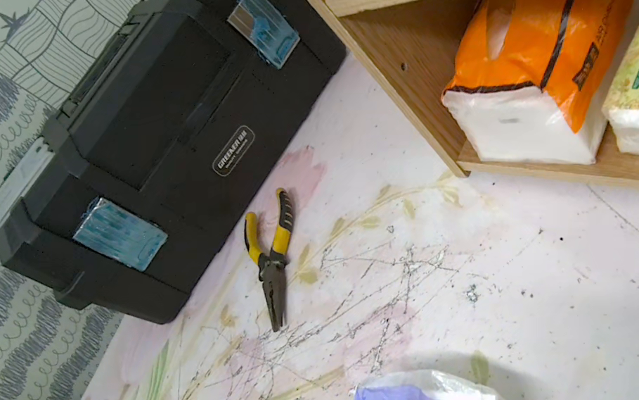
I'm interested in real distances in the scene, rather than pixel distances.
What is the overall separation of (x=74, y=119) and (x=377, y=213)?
326mm

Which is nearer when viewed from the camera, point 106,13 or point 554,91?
point 554,91

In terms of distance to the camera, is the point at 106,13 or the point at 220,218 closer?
the point at 220,218

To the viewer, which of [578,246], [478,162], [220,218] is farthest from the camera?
[220,218]

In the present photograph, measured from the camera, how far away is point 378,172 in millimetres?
464

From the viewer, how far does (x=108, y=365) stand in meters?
0.663

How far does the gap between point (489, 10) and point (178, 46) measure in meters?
0.349

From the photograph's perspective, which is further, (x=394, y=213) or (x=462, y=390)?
(x=394, y=213)

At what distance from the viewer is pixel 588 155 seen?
0.266 meters

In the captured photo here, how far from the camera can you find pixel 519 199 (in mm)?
327

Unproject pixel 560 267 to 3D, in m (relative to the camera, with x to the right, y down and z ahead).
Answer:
(0.155, 0.040, 0.277)

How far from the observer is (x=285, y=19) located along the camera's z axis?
57.3 centimetres

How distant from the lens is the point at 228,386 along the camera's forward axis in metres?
0.465

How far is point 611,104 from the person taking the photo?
0.236m

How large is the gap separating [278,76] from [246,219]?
0.161 meters

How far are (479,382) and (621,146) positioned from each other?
0.162 m

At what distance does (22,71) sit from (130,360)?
369mm

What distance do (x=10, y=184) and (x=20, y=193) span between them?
63 millimetres

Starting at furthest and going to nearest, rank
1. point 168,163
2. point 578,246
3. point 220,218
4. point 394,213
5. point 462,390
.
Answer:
point 220,218
point 168,163
point 394,213
point 578,246
point 462,390

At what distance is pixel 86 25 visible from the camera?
760mm

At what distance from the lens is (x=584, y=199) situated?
288 mm

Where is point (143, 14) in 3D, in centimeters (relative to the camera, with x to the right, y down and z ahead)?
(-18.5, -19.1, 60.0)

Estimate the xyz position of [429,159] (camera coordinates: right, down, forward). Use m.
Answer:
(0.103, -0.035, 0.422)
